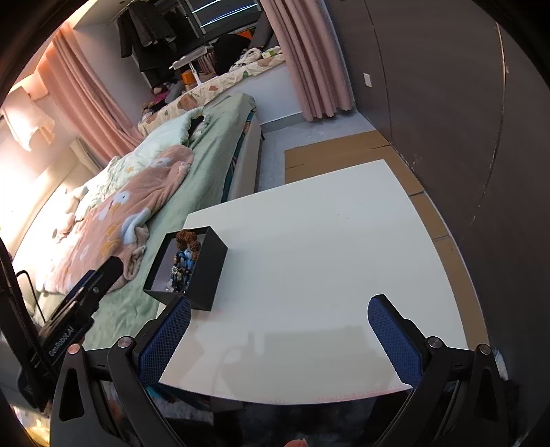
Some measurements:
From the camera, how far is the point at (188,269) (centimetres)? The depth is 28.8 cm.
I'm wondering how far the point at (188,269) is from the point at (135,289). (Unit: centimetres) It comes to 21.6 cm.
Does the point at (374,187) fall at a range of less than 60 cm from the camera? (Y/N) Y
